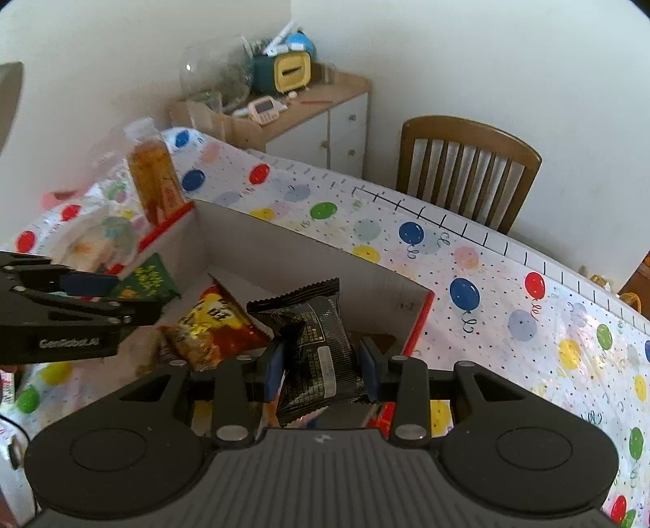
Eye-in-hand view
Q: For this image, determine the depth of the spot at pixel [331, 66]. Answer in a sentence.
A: I'd estimate 0.959 m.
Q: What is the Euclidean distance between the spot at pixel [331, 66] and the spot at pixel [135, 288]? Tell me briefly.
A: Just about 1.106 m.
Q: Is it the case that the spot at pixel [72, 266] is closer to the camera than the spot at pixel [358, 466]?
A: no
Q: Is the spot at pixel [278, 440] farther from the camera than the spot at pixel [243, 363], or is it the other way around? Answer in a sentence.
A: The spot at pixel [243, 363] is further away.
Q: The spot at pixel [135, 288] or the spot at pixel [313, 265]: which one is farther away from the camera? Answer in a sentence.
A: I think the spot at pixel [313, 265].
